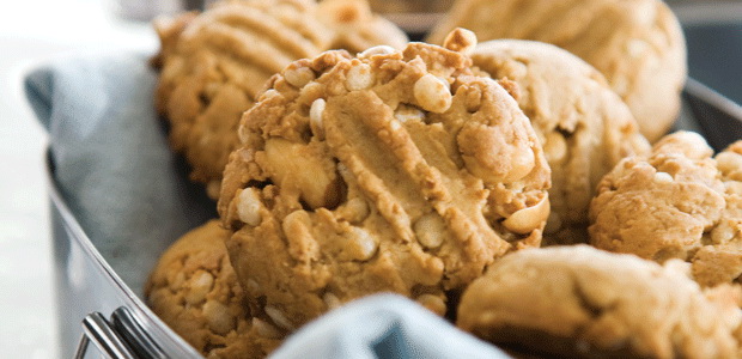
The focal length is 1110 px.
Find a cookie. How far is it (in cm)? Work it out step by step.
Position in the image: (378, 180)
Edges: (225, 225), (534, 132)
Span in the image = sqrt((534 - 225)^2 + (225 - 132)^2) = 323 px
Physical span ≈ 6.2 cm
Distance = focal length * physical span / span in the image = 1110 * 6.2 / 323 = 21.3 cm
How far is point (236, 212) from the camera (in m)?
0.220
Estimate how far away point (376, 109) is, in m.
0.211
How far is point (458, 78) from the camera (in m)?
0.219
